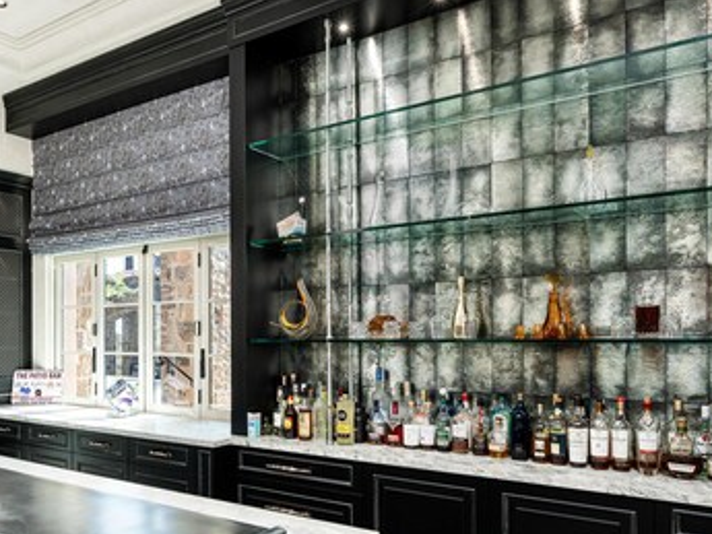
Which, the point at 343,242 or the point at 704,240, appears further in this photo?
the point at 343,242

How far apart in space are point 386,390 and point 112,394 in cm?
227

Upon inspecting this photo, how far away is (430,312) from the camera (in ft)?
11.4

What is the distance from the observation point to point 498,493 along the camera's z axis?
2.73 meters

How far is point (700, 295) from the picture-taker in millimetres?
2949

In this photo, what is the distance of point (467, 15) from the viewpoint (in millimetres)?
3537

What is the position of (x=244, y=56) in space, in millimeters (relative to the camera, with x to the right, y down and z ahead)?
(-675, -1221, 3680)

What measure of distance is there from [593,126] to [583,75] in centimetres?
24

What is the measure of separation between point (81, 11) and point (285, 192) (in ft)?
5.84

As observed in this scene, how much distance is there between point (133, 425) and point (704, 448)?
309 centimetres

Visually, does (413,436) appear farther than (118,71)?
No

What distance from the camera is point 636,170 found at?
3.13 meters

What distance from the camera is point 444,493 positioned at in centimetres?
283

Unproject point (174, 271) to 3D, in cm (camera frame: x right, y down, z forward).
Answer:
(-138, 3, 451)

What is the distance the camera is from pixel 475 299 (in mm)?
3361

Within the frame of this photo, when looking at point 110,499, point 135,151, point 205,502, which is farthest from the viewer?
point 135,151

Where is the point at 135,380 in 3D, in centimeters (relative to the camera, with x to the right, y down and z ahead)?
(-175, 89, 457)

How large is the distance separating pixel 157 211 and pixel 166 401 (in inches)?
56.6

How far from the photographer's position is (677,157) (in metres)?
3.05

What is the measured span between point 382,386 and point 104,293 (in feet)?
8.74

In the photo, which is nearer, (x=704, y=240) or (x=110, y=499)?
(x=110, y=499)

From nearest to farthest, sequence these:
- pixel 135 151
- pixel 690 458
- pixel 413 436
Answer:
pixel 690 458 < pixel 413 436 < pixel 135 151

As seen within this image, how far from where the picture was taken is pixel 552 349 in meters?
3.16
